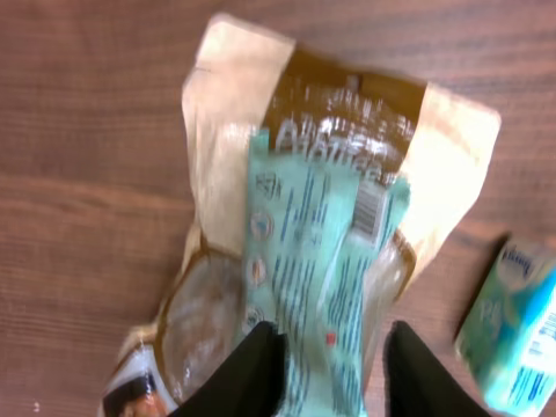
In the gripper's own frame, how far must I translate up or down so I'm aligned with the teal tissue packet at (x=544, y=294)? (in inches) 1.1 in down
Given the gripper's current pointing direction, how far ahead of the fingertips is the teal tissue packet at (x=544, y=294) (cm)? 5.4 cm
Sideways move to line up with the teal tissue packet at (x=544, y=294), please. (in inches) 3.7 in right
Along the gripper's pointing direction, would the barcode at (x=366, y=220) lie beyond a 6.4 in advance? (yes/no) no
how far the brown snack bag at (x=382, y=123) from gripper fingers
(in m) 0.116 m
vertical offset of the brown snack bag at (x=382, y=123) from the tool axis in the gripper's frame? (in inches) 1.2 in up
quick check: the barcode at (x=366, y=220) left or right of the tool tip right
